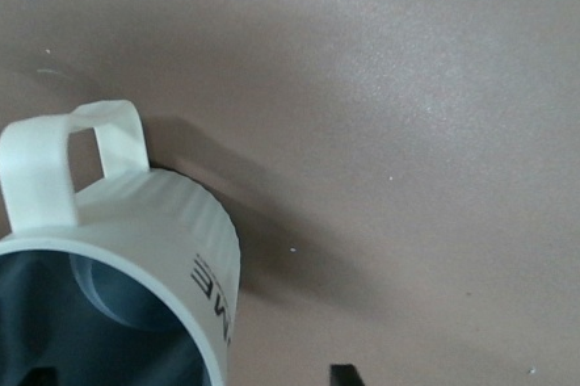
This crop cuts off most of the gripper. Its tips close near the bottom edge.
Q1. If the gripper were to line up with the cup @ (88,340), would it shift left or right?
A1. left

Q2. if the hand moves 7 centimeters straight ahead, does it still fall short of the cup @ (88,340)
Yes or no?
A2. no

